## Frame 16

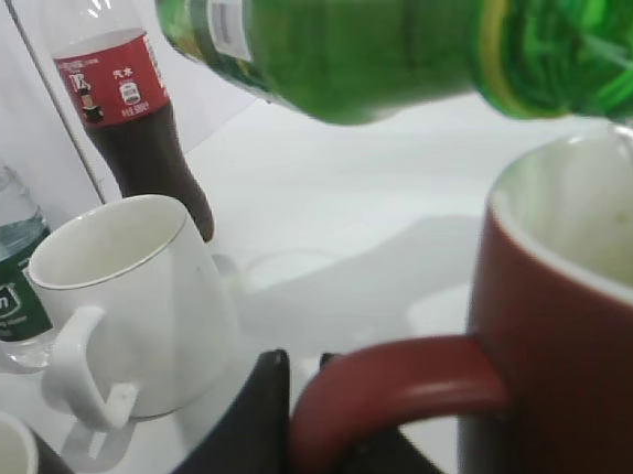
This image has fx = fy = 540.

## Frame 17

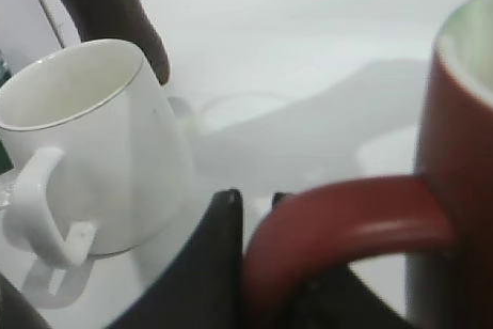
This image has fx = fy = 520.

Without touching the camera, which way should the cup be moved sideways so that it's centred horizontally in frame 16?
Left
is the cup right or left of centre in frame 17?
Right
